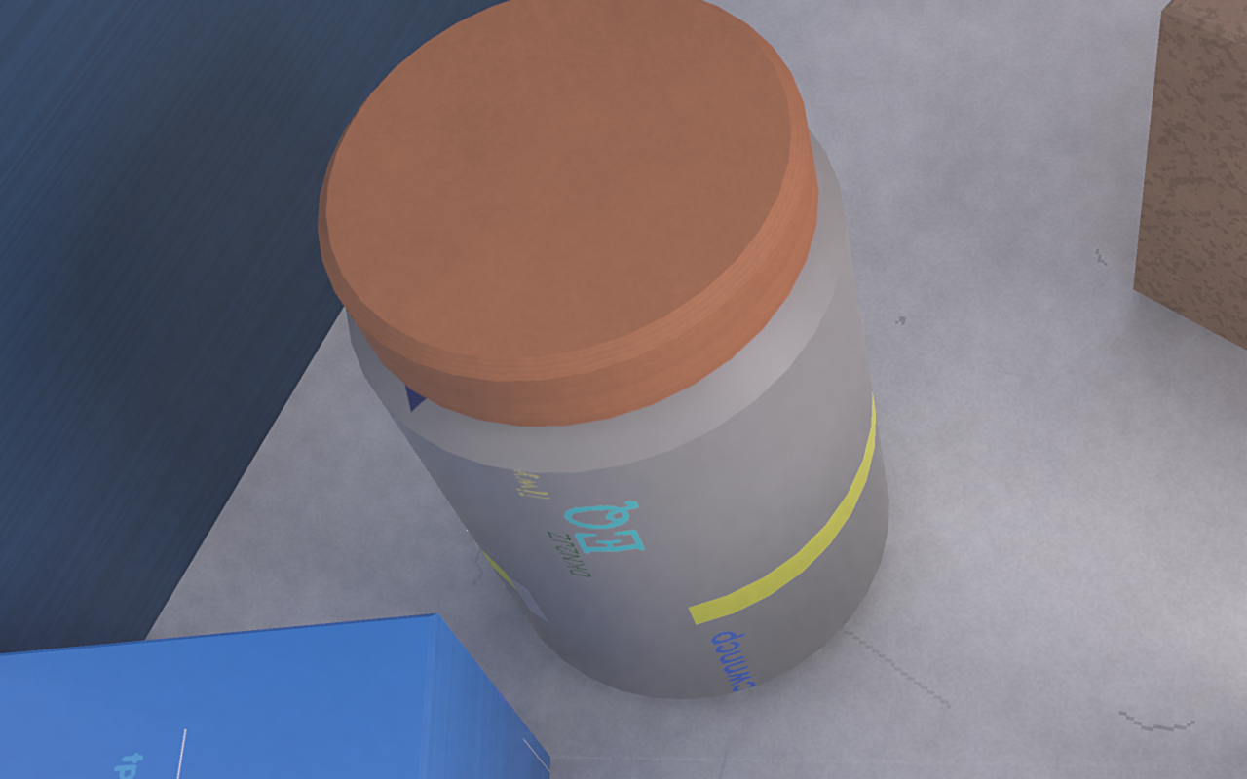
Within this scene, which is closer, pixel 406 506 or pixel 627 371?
pixel 627 371

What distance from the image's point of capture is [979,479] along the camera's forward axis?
283 mm

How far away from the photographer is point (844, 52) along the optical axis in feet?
1.14

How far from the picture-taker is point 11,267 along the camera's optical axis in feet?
0.82

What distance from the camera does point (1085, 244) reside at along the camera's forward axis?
0.30 meters

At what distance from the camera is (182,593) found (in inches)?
12.13

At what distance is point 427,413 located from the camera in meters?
0.21

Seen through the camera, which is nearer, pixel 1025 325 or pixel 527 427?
pixel 527 427

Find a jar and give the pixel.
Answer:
(621, 331)

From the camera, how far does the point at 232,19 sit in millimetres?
283

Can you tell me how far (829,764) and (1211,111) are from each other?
124 mm

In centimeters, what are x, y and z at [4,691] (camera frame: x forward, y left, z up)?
(22.8, 9.2, -4.5)

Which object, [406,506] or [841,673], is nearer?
[841,673]

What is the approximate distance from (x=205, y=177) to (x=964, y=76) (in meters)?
0.16

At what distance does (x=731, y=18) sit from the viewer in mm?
208

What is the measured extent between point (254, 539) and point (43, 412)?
0.06m

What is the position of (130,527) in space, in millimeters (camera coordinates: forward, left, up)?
(292, 94, -26)

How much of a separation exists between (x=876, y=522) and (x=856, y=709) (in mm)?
33
